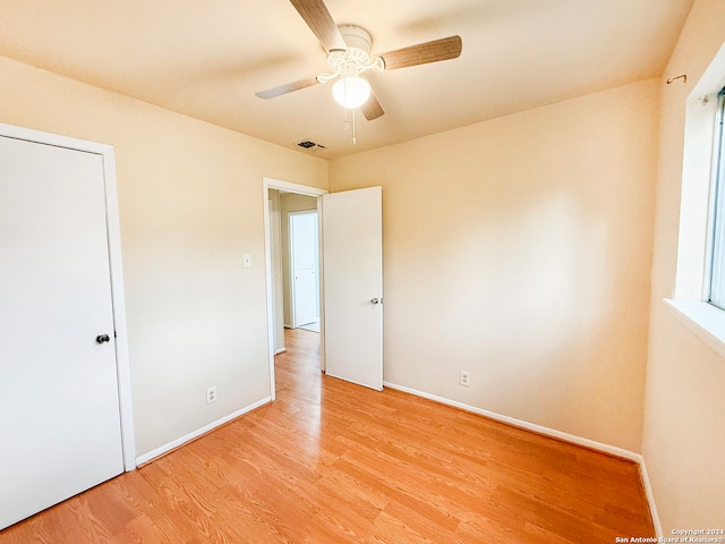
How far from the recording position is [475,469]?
1.82m

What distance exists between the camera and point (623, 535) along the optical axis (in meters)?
1.38

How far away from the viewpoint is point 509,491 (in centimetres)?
166

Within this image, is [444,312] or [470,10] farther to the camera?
[444,312]

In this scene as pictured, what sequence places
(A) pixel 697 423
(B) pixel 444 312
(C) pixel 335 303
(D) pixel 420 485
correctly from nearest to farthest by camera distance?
(A) pixel 697 423 → (D) pixel 420 485 → (B) pixel 444 312 → (C) pixel 335 303

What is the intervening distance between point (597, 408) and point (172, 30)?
3211mm

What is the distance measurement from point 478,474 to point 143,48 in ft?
9.69

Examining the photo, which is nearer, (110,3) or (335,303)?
(110,3)

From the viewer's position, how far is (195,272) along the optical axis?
7.14 feet

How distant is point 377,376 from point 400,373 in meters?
0.23

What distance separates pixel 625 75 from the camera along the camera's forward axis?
5.42 ft

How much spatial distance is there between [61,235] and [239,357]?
143 cm

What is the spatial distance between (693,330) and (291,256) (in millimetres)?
4792

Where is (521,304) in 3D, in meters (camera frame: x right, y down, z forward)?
(1.21, 0.25, 2.19)

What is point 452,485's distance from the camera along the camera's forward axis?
170 centimetres

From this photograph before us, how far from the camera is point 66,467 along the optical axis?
1.63 m

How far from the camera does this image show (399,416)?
244 centimetres

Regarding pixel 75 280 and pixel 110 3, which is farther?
pixel 75 280

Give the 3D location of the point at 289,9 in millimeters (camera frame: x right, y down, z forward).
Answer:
(-293, -1052, 1159)

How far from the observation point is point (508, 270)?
223 cm

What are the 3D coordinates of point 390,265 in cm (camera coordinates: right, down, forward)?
(28, -6, 287)

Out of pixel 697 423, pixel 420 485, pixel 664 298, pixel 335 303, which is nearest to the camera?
pixel 697 423

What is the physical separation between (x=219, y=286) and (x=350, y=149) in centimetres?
178
